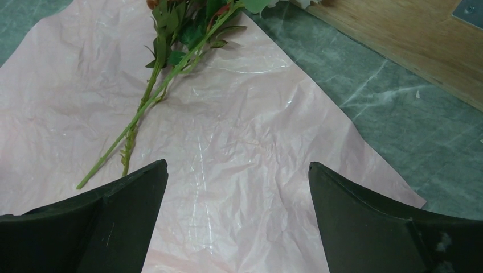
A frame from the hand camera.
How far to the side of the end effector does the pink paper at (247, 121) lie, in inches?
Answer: Right: 0.3 inches
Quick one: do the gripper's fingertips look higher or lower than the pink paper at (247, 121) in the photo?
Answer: Lower
